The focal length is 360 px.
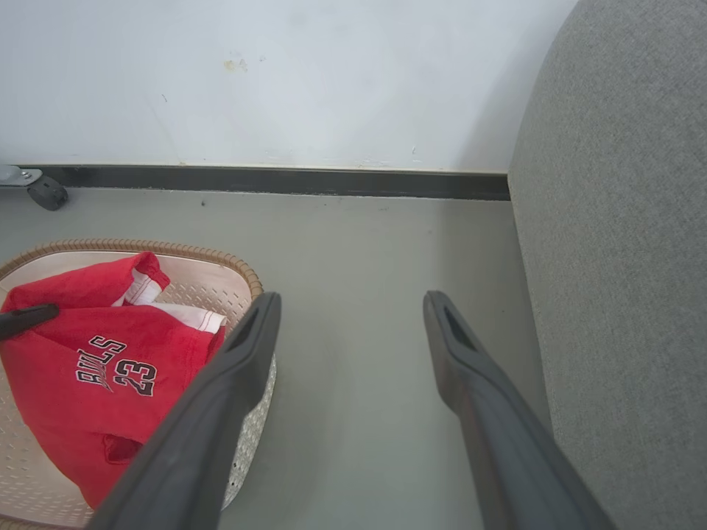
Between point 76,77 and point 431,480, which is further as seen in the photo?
point 76,77

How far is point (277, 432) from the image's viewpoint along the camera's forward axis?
1.184 feet

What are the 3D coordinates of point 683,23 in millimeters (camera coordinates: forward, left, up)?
(176, -166, 123)

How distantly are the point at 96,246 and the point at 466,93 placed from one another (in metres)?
0.439

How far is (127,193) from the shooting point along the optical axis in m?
0.666

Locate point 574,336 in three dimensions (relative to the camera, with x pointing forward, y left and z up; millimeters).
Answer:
(217, -138, -44)

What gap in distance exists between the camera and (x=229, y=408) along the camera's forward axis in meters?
0.074

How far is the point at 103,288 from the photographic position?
0.926ft

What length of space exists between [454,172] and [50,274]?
50.1cm

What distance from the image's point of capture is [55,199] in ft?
2.140

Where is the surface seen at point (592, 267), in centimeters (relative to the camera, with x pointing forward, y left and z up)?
(20.6, -14.0, -0.1)

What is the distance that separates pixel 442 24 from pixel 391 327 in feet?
1.100

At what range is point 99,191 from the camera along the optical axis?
2.237 ft

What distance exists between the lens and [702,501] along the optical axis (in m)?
0.108

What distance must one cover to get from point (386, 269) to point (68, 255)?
0.350m

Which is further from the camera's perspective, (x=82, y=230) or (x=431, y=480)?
(x=82, y=230)

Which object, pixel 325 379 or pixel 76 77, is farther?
pixel 76 77

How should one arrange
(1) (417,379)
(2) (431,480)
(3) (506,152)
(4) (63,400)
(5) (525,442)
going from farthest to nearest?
(3) (506,152) → (1) (417,379) → (2) (431,480) → (4) (63,400) → (5) (525,442)

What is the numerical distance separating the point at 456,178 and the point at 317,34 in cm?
25.3

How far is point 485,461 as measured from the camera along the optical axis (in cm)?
6.1

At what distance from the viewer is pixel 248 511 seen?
0.316 meters

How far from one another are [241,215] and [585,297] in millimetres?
504

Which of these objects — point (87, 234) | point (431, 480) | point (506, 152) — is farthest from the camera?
point (87, 234)
